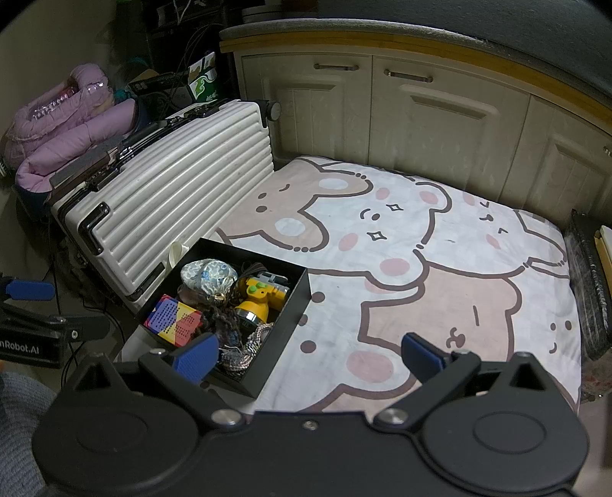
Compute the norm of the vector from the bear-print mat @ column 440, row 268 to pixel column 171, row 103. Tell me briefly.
Looks like 816 mm.

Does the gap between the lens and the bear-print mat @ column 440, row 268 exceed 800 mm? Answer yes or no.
No

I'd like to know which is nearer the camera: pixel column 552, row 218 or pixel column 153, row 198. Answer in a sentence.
The nearer one is pixel column 153, row 198.

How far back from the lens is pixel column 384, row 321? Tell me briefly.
Around 390 mm.

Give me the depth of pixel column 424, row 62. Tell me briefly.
Looks like 441 mm.

